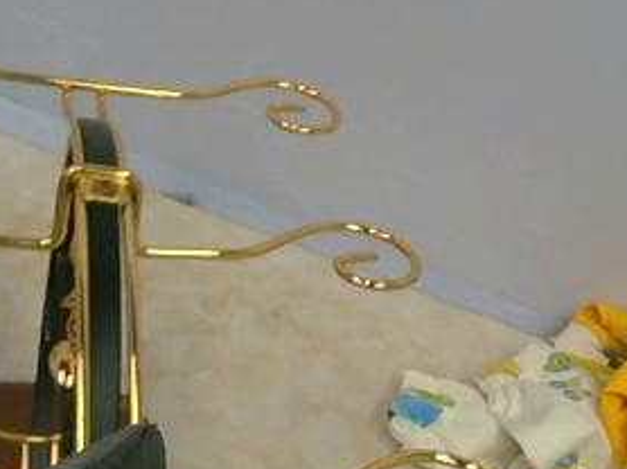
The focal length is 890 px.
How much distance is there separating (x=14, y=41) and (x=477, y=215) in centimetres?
39.0

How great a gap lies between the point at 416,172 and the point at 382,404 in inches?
7.63

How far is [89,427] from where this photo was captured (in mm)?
265

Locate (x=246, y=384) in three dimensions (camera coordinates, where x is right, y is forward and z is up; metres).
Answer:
(-0.046, 0.637, -0.107)

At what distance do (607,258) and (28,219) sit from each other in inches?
18.09

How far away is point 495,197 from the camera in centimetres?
71.9

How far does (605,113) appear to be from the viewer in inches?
25.58

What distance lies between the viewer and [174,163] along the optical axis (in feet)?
2.56

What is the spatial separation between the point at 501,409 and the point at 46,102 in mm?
446

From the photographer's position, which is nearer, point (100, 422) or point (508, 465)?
point (100, 422)

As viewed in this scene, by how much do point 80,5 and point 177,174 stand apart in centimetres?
15.0

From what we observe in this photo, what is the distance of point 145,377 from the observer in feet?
2.03

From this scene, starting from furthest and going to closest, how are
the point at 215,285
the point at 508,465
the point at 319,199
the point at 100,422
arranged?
the point at 319,199 > the point at 215,285 > the point at 508,465 > the point at 100,422

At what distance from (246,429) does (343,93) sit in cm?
26.7

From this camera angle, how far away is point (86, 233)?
298 millimetres

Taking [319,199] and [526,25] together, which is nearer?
[526,25]

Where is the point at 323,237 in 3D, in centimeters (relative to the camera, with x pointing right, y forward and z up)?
(1.0, 77.6, -0.4)

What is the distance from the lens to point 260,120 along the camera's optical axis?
0.73 m

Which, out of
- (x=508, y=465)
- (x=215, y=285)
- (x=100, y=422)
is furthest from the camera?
(x=215, y=285)

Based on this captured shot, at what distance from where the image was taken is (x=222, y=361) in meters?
0.65

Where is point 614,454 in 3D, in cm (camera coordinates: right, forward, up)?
(21.4, 59.9, -15.7)

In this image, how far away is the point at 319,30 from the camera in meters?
0.67
